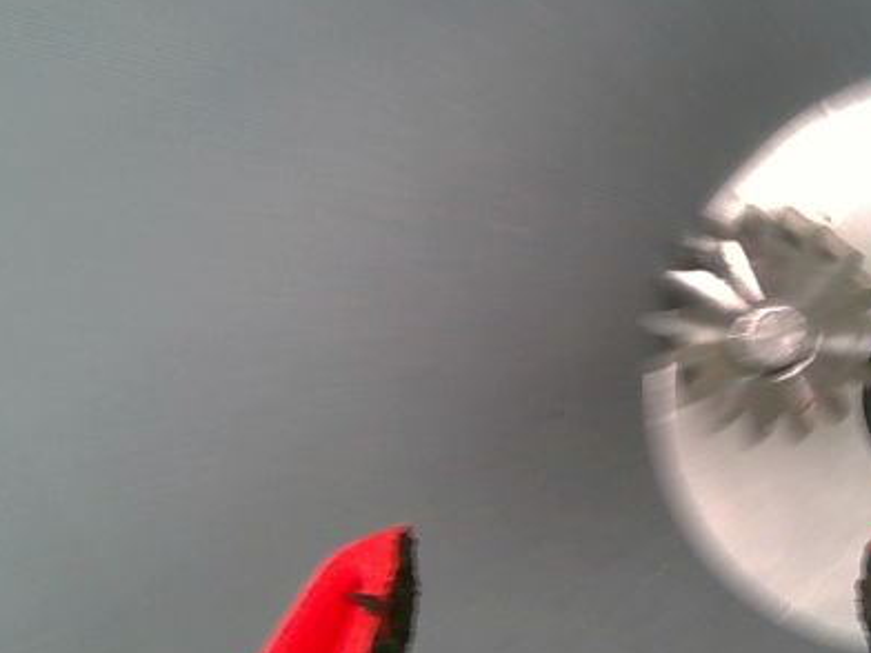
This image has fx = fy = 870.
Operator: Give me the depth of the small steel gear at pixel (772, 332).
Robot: Approximately 0.192 meters.
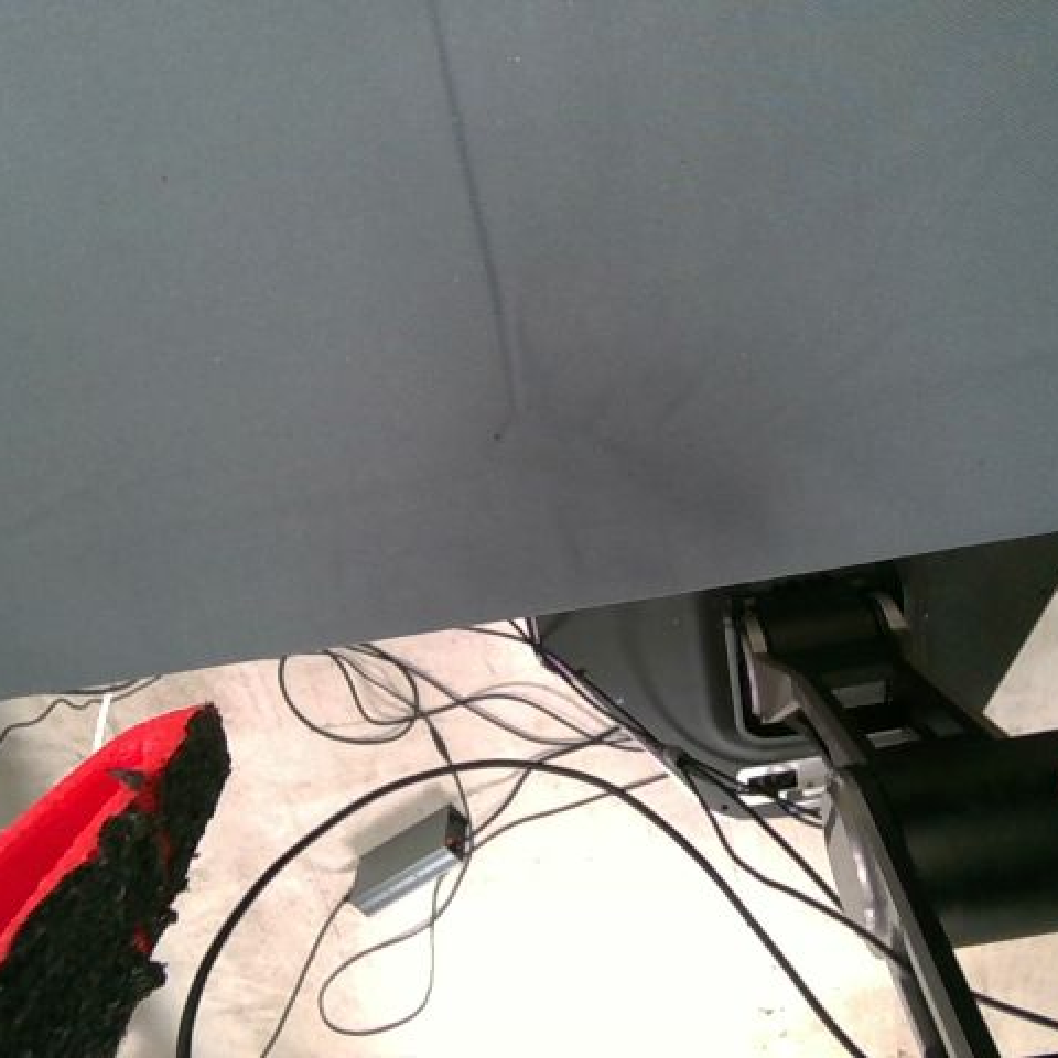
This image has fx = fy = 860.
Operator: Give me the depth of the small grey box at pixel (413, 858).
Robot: Approximately 1.645 meters.
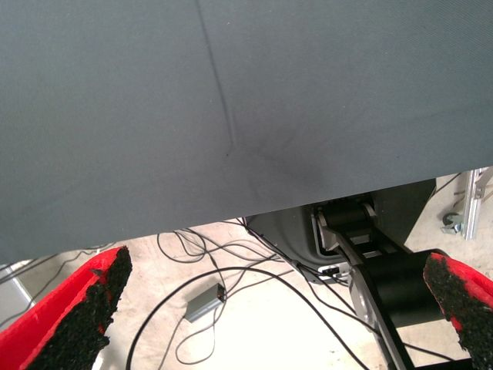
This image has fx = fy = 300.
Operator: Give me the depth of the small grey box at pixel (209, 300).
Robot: Approximately 1.664 meters.
